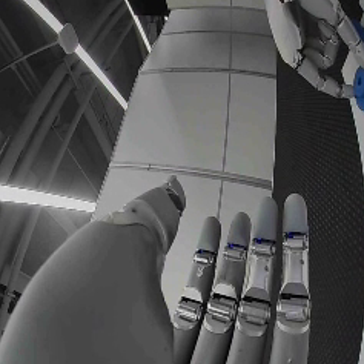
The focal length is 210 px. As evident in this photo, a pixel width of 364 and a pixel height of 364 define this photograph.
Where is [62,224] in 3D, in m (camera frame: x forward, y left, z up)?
(2.589, 1.680, -0.416)

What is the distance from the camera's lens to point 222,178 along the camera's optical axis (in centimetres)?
127.4

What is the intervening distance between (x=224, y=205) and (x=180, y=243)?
311 mm

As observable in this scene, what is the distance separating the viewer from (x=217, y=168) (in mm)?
1314

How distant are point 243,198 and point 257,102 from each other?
69.3 centimetres

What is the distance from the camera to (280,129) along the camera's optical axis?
61.6 cm

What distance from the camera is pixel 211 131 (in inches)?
57.51

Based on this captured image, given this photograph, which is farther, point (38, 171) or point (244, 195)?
point (38, 171)

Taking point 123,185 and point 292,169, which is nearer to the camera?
point 292,169

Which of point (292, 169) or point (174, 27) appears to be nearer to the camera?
point (292, 169)

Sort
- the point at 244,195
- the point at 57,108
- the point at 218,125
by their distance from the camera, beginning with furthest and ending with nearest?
the point at 57,108 > the point at 218,125 > the point at 244,195

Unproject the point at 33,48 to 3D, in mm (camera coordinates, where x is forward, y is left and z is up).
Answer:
(2044, 1685, 1451)

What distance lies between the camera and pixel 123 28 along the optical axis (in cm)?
369.8

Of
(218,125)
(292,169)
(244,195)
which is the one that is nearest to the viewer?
(292,169)

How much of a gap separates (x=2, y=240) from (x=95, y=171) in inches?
72.04

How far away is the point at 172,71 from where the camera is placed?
6.217 feet

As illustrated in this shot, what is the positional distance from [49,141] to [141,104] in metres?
1.486

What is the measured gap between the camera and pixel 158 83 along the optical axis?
1.830 metres

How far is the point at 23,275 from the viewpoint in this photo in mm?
2084

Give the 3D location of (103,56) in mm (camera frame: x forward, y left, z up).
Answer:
(3250, 1212, 1765)

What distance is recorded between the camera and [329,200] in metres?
0.307

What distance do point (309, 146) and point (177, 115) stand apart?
124.8 cm

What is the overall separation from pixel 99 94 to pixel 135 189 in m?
2.676
